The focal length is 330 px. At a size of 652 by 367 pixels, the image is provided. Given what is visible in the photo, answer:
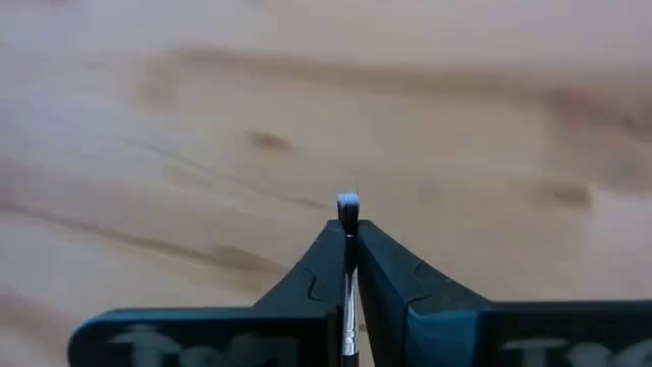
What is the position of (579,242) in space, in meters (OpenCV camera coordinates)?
(0.111, 0.027, 0.143)

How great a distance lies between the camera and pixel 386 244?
85 mm

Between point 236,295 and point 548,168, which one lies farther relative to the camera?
point 236,295

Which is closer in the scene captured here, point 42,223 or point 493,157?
point 493,157

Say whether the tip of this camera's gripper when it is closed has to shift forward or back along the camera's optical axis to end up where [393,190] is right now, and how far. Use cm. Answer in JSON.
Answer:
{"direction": "forward", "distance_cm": 5.3}

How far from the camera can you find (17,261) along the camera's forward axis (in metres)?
0.22

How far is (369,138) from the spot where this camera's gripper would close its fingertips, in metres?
0.07

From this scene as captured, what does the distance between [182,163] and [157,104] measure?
40 mm

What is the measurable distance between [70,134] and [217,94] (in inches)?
4.18

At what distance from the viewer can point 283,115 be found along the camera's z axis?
17.7 centimetres

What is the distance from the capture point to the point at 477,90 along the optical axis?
156mm

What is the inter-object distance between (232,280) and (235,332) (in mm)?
157

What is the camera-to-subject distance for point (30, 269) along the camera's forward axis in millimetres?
213

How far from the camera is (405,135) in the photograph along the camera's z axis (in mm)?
162

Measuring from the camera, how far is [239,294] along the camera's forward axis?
0.586 ft

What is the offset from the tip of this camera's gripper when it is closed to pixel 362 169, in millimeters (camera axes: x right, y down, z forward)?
(9, -24, 57)

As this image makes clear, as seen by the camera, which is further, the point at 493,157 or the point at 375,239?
the point at 493,157

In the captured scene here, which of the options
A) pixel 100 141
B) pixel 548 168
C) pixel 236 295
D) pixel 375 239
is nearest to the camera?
pixel 375 239

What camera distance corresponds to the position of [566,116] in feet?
0.48

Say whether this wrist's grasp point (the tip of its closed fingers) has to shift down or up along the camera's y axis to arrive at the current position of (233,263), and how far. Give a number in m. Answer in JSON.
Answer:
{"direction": "down", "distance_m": 0.027}

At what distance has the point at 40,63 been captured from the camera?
219mm

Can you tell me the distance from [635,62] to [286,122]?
15.9 centimetres

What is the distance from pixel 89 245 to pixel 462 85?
0.761 ft

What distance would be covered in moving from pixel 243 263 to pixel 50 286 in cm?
13.6

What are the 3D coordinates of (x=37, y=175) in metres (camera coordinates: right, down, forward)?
(-0.188, -0.003, 0.215)

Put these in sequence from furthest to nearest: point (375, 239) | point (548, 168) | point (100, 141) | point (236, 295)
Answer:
point (100, 141), point (236, 295), point (548, 168), point (375, 239)

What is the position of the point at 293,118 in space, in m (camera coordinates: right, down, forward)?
(-0.016, -0.033, 0.176)
